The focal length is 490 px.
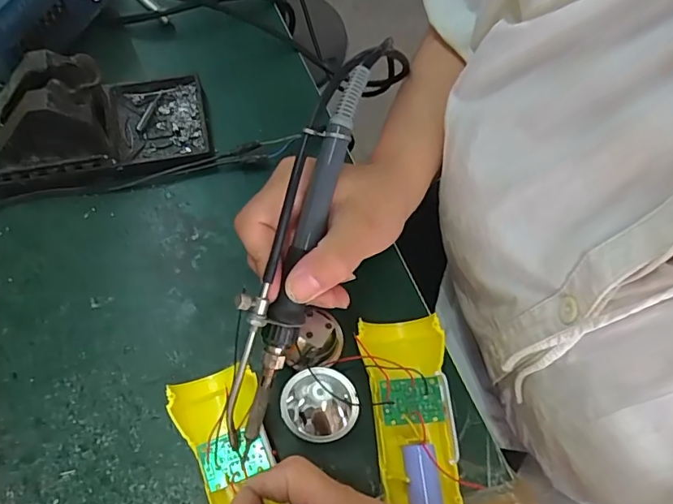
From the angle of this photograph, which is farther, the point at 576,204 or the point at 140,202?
the point at 140,202

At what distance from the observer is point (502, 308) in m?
0.287

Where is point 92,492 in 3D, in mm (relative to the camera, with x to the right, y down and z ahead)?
(-141, 139, 266)

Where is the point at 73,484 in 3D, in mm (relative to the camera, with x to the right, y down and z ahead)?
(-153, 135, 266)

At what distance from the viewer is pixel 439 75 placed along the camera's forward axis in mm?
329

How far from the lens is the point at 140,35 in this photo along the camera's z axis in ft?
1.269

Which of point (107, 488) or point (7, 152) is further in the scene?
point (7, 152)

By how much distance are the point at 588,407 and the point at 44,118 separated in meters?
0.338

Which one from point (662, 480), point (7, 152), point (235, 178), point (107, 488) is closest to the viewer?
point (662, 480)

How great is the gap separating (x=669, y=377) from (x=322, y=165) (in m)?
0.174

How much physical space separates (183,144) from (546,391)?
0.285m

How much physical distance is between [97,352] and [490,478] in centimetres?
25.2

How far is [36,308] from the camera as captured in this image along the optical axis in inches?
11.75

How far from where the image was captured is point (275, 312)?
24.7cm

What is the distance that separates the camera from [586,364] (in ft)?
0.795

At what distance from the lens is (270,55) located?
40.7 cm

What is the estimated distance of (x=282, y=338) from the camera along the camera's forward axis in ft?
0.806

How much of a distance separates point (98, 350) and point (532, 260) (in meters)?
0.259

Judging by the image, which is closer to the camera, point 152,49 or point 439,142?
point 439,142

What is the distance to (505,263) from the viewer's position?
0.272 m

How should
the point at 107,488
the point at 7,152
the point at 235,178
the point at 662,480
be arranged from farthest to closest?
the point at 235,178 → the point at 7,152 → the point at 107,488 → the point at 662,480

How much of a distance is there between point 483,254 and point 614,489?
0.134 metres

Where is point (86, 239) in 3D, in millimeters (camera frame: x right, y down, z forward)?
(-171, -9, 320)
